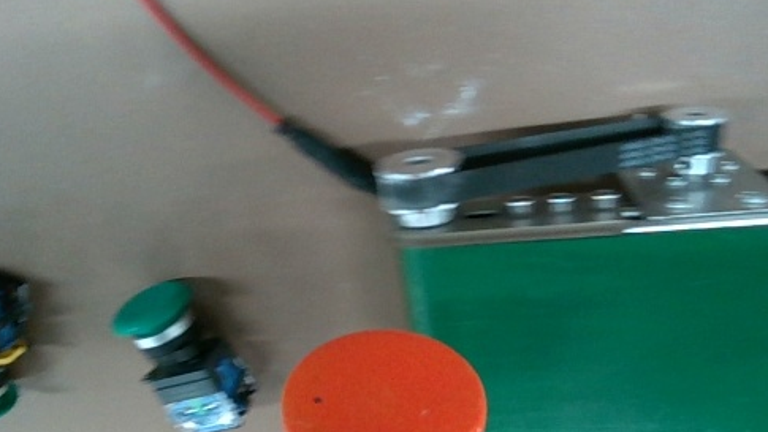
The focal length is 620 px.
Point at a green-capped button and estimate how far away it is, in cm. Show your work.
Location: (160, 304)
Opposite edges: (118, 333), (189, 286)
Apparent size = √((189 − 118)² + (333 − 286)²) = 85 px
Physical size ≈ 3.9 cm
Depth = focal length × physical size ÷ apparent size = 620 × 3.9 ÷ 85 = 28.4 cm
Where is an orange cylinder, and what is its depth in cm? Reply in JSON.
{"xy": [382, 405], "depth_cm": 12.9}
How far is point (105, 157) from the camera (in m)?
0.279
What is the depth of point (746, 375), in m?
0.225
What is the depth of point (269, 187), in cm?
28.0
